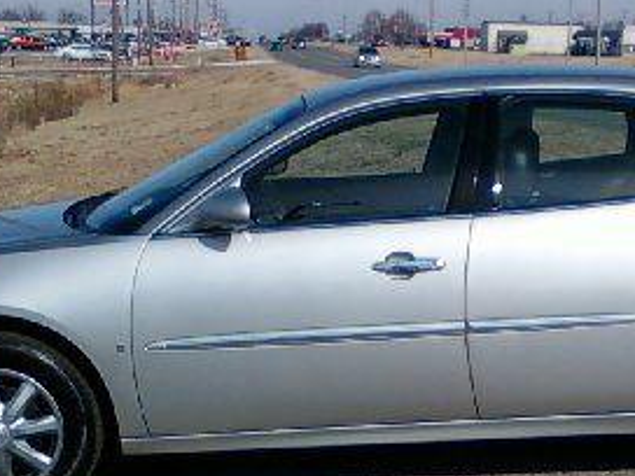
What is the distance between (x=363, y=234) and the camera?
5381 millimetres

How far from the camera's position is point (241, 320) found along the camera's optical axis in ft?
17.4

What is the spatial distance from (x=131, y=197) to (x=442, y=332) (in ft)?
4.86

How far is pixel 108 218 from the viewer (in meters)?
5.78

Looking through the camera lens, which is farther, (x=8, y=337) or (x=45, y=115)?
(x=45, y=115)

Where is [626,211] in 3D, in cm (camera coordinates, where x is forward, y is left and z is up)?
(542, -114, 10)

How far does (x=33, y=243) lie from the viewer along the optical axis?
5525mm

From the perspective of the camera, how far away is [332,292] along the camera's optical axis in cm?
531

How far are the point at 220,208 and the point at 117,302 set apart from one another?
0.49m

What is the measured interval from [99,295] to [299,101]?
4.46ft

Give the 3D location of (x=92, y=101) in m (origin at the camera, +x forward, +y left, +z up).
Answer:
(61.25, 9.15, 5.55)

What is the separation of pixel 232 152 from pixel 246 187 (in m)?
0.19

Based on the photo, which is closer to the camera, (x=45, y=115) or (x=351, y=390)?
(x=351, y=390)

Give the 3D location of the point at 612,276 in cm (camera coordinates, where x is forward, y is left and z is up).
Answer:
(534, -108, -14)

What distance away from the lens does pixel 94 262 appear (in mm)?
5391

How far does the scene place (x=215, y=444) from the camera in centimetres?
546

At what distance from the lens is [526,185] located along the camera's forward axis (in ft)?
18.0

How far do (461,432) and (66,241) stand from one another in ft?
5.31

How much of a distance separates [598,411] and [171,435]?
1580mm

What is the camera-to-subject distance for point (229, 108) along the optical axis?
1426 inches
